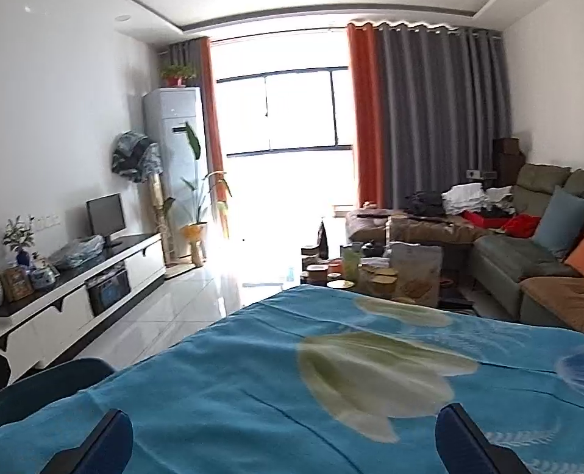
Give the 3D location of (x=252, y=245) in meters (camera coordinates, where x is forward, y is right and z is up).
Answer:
(3.973, -0.415, -0.085)

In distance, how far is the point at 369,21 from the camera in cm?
328.7

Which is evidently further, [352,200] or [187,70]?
[352,200]

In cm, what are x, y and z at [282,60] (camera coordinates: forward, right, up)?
(368.8, -8.7, 190.7)

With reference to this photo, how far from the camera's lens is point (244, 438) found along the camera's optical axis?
0.22 meters

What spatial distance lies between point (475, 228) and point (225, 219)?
240.0 centimetres

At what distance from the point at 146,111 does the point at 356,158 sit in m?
2.07

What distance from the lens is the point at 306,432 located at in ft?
0.75

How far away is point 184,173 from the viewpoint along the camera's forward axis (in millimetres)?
3333

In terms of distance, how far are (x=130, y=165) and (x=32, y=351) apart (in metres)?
1.89

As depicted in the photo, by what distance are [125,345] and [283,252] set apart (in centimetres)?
196.0

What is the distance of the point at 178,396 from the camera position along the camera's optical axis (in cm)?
27.3

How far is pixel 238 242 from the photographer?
4.04 m

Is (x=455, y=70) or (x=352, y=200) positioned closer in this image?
(x=455, y=70)

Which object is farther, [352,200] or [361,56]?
[352,200]

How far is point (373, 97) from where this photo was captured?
11.245 ft

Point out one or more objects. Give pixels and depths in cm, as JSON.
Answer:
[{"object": "blue cloth", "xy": [279, 434], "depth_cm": 22.8}]

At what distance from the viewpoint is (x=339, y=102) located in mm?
3742
